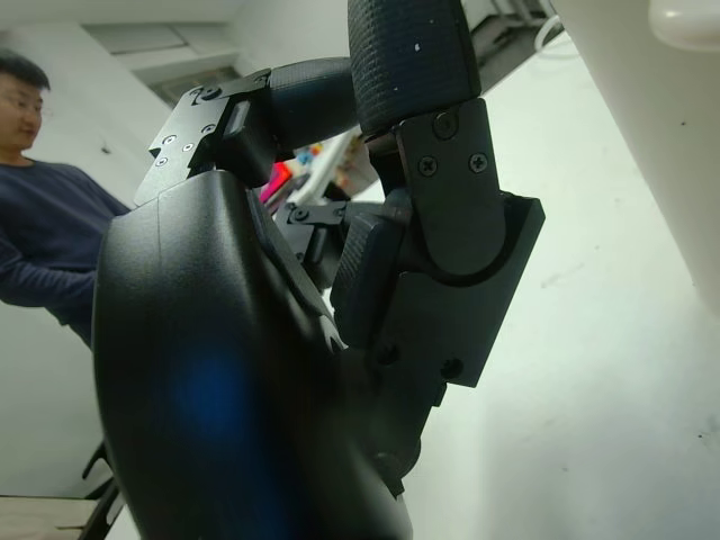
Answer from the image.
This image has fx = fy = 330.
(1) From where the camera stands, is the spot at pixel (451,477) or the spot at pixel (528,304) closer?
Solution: The spot at pixel (451,477)
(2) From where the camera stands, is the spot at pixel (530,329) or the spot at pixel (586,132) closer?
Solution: The spot at pixel (530,329)
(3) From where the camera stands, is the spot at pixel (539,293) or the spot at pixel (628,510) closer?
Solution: The spot at pixel (628,510)
